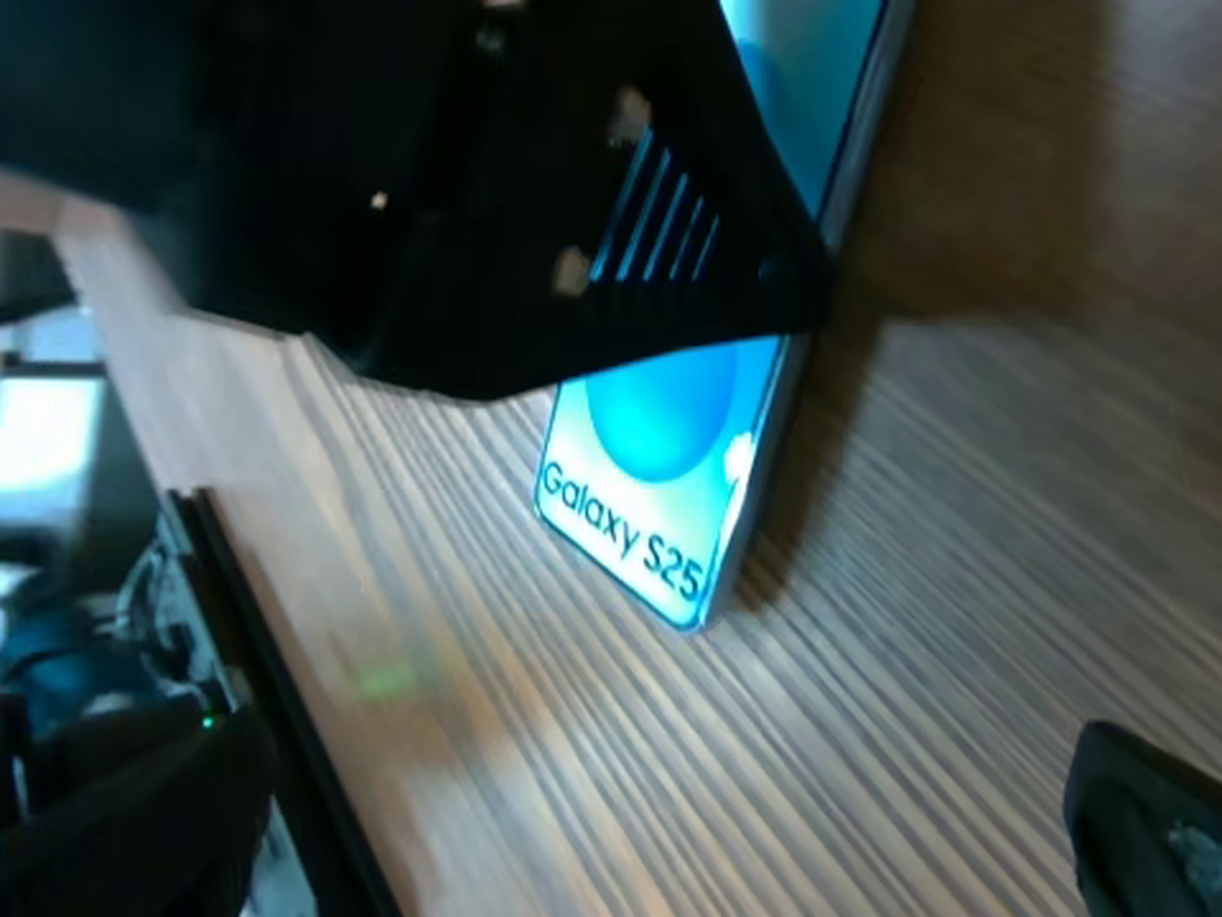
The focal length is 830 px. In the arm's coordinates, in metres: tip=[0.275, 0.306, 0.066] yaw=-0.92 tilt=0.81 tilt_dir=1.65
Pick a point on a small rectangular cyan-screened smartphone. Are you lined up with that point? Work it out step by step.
Small rectangular cyan-screened smartphone: at (665, 424)
Spot straight below the gripper: (948, 638)
Offset right in the picture ≈ -0.063 m
Offset up in the picture ≈ 0.040 m
Picture right, in the arm's axes = (cos(yaw), sin(yaw)) = (cos(-0.92), sin(-0.92)) = (0.606, -0.796)
Picture up, in the arm's axes = (-sin(yaw), cos(yaw)) = (0.796, 0.606)
Move = offset right · picture right + offset up · picture up = -0.063 · (0.606, -0.796) + 0.040 · (0.796, 0.606) = (-0.006, 0.074) m
Goal = tip + move = (0.275, 0.306) + (-0.006, 0.074) = (0.269, 0.380) m
Length of the move = √((-0.006)² + 0.074²) = 0.074 m
Lined up (within 0.02 m)? 0.074 ≥ 0.02, so no
